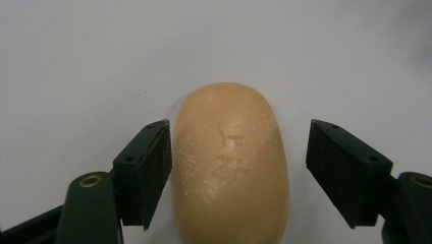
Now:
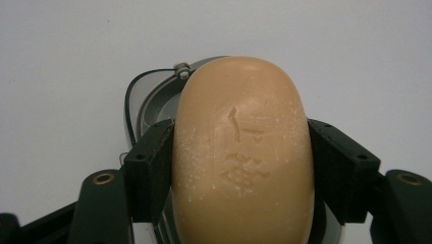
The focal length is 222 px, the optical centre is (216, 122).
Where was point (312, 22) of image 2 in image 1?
[19, 42]
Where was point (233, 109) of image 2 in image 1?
moved
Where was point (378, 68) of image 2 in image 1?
[100, 83]
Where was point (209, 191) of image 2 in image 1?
moved
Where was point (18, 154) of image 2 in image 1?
out of view
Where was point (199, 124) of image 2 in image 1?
moved
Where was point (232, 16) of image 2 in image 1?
out of view
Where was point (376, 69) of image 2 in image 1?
[97, 85]
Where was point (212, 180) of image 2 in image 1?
moved
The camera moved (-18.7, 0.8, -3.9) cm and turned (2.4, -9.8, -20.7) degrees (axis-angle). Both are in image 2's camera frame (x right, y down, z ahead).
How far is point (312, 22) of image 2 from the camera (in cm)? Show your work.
Same point in image 1: (19, 42)
Lens distortion: small
With the camera's turn undone = (19, 42) rotated by (-2.4, 9.8, 20.7) degrees = (113, 10)
Disparity in x = 113 − 312 = -199 px
Pixels from centre = 113 − 216 = -103 px
Depth = (focal length × move right − pixels from centre × move ahead) ÷ disparity = (222 × (-18.7) − (-103) × (-3.9)) ÷ (-199) = (-4151.4 − 401.7) ÷ (-199) = -4553.1 ÷ (-199) = 22.9 cm
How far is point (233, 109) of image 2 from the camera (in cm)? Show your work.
Same point in image 1: it moved, so can't triangulate
Depth by eye ≈ 7.8 cm
